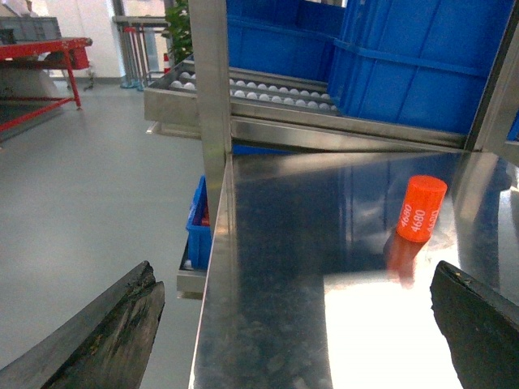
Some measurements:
The capacitor at [421, 209] — how long is it in metres? 0.094
How far away from the viewer does the capacitor at [421, 209] sit in metres? 0.428
